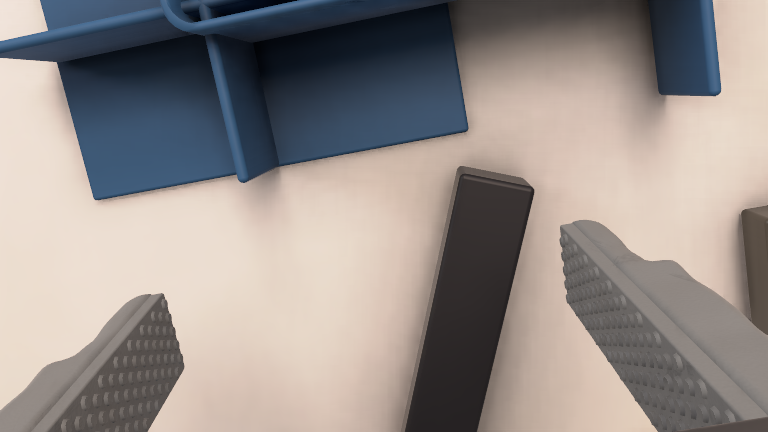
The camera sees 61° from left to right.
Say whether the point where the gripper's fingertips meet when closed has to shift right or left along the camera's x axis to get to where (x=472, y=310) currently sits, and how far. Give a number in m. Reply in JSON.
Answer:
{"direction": "right", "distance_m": 0.038}

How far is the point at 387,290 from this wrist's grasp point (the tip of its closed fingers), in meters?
0.10

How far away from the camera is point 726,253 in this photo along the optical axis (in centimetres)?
26.5

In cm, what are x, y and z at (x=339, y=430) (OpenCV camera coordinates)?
(-2.0, 9.6, 29.2)

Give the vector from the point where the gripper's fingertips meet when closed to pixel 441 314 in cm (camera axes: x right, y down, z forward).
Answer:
(2.7, 1.4, 6.5)

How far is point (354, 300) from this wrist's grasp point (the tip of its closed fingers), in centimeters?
9.7

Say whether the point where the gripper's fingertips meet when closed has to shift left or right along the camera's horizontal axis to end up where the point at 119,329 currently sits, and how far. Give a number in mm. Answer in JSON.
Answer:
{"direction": "left", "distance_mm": 60}

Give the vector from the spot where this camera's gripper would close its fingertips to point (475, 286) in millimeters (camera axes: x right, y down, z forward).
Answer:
(39, 3, 62)

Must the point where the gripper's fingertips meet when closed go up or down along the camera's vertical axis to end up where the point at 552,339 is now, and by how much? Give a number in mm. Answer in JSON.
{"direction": "down", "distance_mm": 29}

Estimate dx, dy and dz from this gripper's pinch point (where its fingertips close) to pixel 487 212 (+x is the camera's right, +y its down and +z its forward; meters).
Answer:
(0.043, -0.024, 0.056)

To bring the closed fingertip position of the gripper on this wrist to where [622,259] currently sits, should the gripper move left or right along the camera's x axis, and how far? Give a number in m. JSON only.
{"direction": "right", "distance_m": 0.058}

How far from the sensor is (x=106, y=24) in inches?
8.49

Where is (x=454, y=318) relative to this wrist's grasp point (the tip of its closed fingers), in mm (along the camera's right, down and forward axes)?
(32, 16, 65)

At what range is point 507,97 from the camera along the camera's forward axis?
10.22 inches

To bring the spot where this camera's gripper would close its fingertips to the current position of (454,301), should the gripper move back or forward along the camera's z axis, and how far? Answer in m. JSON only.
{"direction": "forward", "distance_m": 0.064}

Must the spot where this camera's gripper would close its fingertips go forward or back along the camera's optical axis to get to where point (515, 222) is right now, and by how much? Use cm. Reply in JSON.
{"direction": "forward", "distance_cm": 5.6}

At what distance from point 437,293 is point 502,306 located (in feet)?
0.08

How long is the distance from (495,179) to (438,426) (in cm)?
10.0

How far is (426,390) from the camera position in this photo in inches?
10.06
